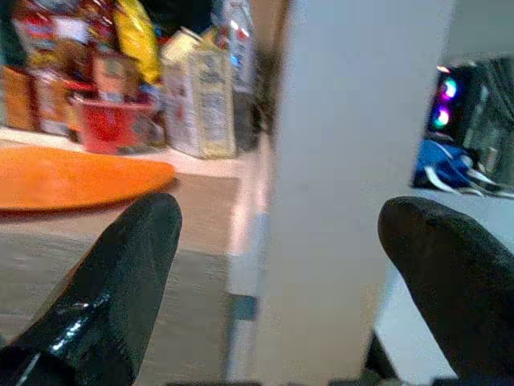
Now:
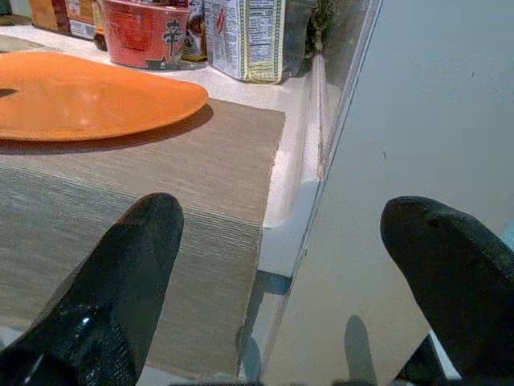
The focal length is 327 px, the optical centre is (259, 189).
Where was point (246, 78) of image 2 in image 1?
[204, 155]
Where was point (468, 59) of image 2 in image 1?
[342, 122]
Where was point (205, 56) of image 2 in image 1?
[168, 141]
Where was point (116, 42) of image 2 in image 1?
[90, 135]
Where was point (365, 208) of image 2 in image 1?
[300, 229]
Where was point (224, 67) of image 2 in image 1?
[185, 148]
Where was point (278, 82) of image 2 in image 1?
[232, 156]
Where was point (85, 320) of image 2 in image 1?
on the gripper
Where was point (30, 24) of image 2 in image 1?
[3, 126]
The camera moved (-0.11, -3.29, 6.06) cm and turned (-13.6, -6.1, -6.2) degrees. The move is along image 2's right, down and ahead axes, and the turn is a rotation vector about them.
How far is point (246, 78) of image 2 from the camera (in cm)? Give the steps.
In image 1: (204, 155)
Lens distortion: small
Without the rotation = (204, 155) rotated by (13.6, 6.1, 6.2) degrees = (246, 70)
Shift in y = 70 - 78 = -8 px, too small to triangulate
Depth ~ 48.9 cm
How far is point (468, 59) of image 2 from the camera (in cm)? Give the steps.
In image 1: (342, 122)
Lens distortion: small
Without the rotation = (342, 122) rotated by (13.6, 6.1, 6.2) degrees = (401, 44)
Shift in x = 401 - 468 = -67 px
Pixels from centre = 401 - 259 = 142 px
Depth = (focal length * move right - pixels from centre * move ahead) / shift = (327 * (-0.11) - 142 * 6.06) / (-67) = (-35.97 - 860.52) / (-67) = -896.49 / (-67) = 13.4 cm
